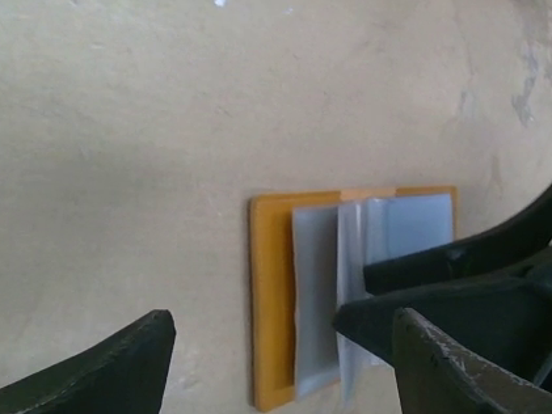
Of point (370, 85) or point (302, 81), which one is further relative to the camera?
point (370, 85)

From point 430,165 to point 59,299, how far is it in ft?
0.742

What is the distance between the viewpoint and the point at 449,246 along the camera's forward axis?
0.853ft

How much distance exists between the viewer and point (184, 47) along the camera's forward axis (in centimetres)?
21.2

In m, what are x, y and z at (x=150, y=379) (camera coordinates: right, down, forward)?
(-0.031, 0.042, 0.124)

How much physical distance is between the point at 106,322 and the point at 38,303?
0.085ft

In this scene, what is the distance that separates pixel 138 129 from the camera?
20.1cm

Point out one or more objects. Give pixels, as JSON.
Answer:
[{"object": "clear sleeve leaf", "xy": [348, 250]}]

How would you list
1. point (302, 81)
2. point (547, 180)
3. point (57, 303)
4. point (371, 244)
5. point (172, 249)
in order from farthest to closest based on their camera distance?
point (547, 180)
point (371, 244)
point (302, 81)
point (172, 249)
point (57, 303)

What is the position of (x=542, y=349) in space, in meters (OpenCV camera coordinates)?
(0.101, 0.054, 0.184)

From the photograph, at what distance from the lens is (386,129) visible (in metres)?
0.289

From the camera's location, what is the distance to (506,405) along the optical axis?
74 millimetres

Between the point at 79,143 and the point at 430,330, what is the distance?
0.138 metres

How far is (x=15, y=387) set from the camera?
0.293 ft

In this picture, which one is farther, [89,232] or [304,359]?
[304,359]

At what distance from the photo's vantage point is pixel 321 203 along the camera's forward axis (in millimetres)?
255

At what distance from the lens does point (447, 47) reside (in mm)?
323

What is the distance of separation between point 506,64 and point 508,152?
2.53 inches
